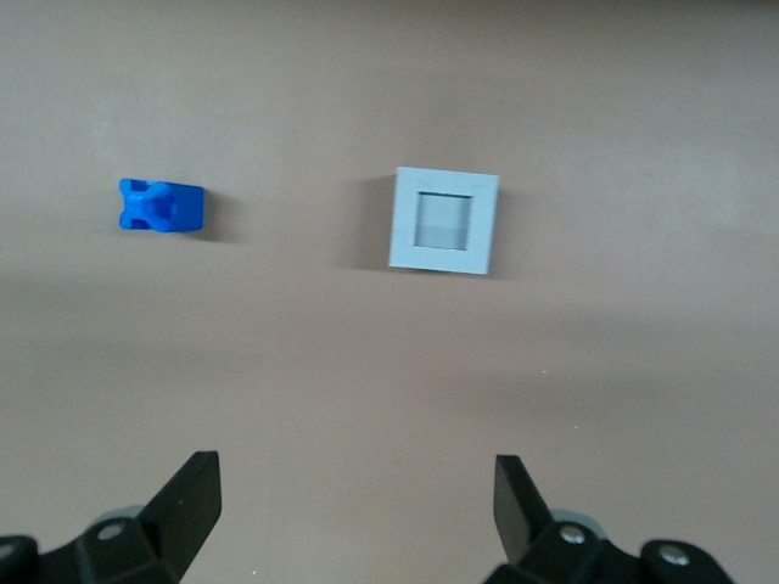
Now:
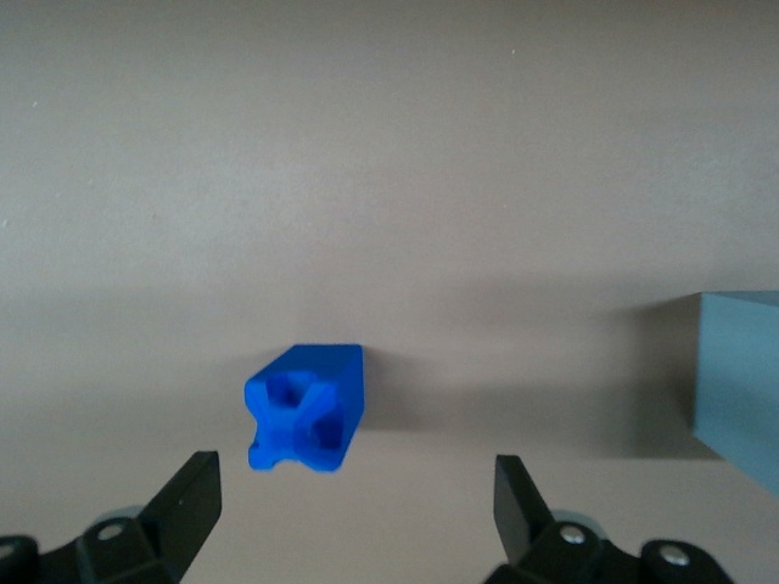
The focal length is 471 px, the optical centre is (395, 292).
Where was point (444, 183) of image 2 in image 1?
[258, 94]
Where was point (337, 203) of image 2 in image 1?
[194, 99]
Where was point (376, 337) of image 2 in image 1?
[213, 183]
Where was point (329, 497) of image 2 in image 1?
[178, 281]
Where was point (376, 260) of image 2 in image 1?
[215, 136]
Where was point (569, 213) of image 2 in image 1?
[328, 120]
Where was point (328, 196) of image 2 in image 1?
[188, 94]
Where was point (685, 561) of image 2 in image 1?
on the gripper
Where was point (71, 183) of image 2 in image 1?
[21, 63]
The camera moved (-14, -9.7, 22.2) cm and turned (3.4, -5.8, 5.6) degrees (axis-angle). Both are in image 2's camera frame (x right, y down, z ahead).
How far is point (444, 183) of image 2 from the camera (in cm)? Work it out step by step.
Same point in image 1: (258, 94)
Lens distortion: small
With the camera's turn undone = (258, 94) rotated by (-3.4, 5.8, -5.6) degrees = (294, 142)
Parallax in x = 294 - 444 = -150 px
Pixels from centre = 294 - 395 = -101 px
Depth = (focal length * move right - pixels from centre * move ahead) / parallax = (471 * (-14) - (-101) * 22.2) / (-150) = (-6594 - (-2242.2)) / (-150) = -4351.8 / (-150) = 29.0 cm
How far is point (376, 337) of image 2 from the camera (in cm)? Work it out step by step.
Same point in image 1: (213, 183)
Lens distortion: small
With the camera's turn undone = (213, 183) rotated by (-3.4, 5.8, -5.6) degrees = (260, 230)
Parallax in x = 260 - 376 = -116 px
Pixels from centre = 260 - 395 = -135 px
Depth = (focal length * move right - pixels from centre * move ahead) / parallax = (471 * (-14) - (-135) * 22.2) / (-116) = (-6594 - (-2997)) / (-116) = -3597 / (-116) = 31.0 cm
